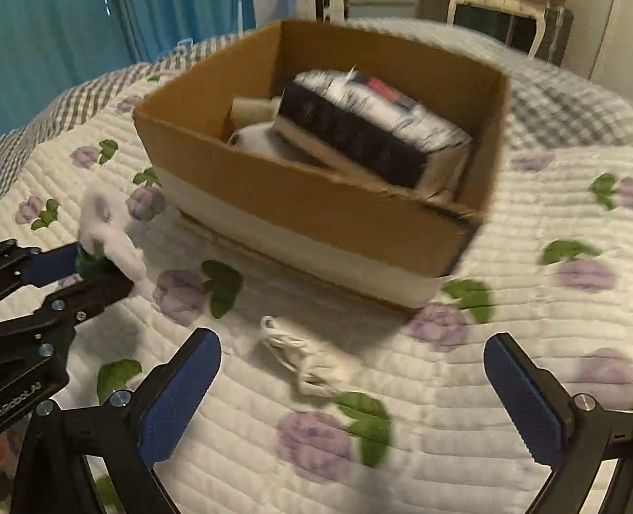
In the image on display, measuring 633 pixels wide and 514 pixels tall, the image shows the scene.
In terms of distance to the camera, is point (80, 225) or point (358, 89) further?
point (358, 89)

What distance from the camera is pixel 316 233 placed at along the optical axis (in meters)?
0.16

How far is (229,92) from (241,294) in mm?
171

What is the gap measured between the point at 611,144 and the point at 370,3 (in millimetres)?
1669

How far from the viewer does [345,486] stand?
14.0 cm

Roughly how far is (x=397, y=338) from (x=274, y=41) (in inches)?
11.13

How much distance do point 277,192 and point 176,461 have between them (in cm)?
17.3

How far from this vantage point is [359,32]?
0.23 meters

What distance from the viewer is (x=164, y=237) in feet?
0.82

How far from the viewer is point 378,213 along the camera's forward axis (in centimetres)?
13.1

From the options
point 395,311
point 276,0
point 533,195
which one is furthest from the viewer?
point 276,0

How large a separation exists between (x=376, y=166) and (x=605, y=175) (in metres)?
0.23

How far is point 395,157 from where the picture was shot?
16.7 cm

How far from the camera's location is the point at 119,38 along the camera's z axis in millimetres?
1392

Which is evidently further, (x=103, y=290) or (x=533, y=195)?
(x=533, y=195)

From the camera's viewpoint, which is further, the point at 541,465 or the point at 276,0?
the point at 276,0

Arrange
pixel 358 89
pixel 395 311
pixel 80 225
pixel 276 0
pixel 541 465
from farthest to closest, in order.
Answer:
1. pixel 276 0
2. pixel 395 311
3. pixel 358 89
4. pixel 80 225
5. pixel 541 465

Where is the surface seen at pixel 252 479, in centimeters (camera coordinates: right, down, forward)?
(-4.1, 12.8, 14.8)

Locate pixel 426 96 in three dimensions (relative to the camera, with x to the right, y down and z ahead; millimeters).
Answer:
(95, -143, 244)

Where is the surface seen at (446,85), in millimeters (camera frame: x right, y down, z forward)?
(109, -148, 228)

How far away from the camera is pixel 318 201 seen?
0.14 metres

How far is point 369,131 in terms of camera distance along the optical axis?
17.1 cm

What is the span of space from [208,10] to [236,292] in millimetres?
2151
